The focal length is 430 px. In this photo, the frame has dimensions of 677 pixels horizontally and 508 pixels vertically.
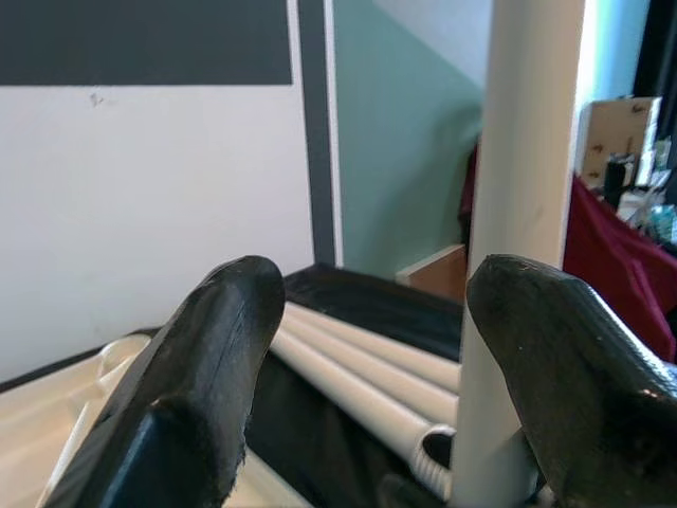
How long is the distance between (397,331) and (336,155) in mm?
505

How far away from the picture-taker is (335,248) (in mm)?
984

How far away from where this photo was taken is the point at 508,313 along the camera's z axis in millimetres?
86

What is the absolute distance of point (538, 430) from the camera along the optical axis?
74 millimetres

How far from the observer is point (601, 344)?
0.203 feet

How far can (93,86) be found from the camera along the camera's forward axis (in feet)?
1.851

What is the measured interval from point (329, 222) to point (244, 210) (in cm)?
22.4

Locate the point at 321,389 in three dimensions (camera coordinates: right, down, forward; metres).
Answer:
(-0.026, 0.141, 0.444)

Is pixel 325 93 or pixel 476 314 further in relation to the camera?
pixel 325 93

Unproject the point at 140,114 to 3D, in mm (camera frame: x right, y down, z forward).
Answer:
(-299, -203, 614)

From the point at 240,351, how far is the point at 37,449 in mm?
420

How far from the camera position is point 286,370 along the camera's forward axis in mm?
488

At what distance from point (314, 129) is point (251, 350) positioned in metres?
0.855

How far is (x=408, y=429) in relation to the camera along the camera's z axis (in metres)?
0.361

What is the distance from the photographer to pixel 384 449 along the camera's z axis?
37.2 centimetres

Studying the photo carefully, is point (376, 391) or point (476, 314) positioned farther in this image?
point (376, 391)

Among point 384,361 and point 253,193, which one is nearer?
point 384,361

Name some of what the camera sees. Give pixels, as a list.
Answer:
- leg [517, 212]
